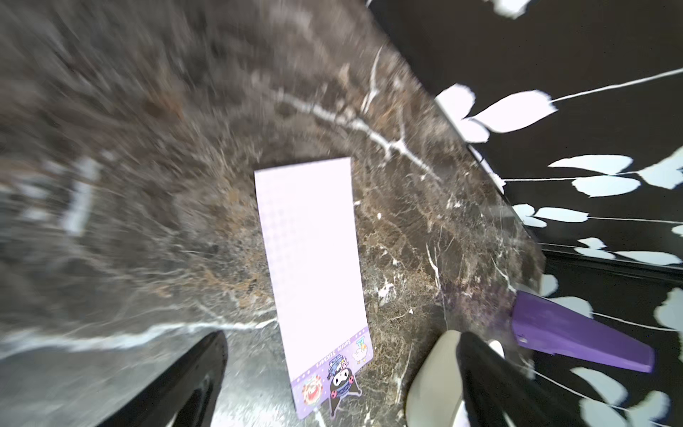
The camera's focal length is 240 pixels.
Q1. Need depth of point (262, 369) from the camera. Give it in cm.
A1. 19.2 cm.

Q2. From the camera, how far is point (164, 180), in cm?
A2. 14.9 cm.

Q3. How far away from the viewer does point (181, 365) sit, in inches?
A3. 2.9 in.

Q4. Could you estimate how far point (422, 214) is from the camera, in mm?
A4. 320 mm.

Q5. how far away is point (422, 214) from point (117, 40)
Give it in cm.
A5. 31.7 cm.

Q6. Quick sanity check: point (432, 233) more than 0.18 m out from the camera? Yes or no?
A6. Yes.

